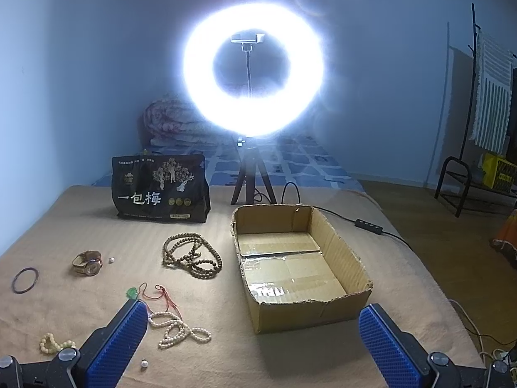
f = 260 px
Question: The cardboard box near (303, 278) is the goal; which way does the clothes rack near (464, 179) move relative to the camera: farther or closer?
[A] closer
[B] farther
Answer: [A] closer

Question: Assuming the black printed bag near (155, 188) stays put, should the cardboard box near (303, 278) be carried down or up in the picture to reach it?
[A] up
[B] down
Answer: [A] up

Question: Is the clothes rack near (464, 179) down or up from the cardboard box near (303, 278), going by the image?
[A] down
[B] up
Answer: [B] up

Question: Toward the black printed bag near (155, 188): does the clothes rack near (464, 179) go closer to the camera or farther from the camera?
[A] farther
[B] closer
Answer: [B] closer

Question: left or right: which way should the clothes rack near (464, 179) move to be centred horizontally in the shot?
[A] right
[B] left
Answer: [B] left

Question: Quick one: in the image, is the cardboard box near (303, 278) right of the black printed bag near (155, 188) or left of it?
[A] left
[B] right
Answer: [B] right

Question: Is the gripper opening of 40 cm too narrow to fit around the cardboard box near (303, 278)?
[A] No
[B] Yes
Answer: [A] No

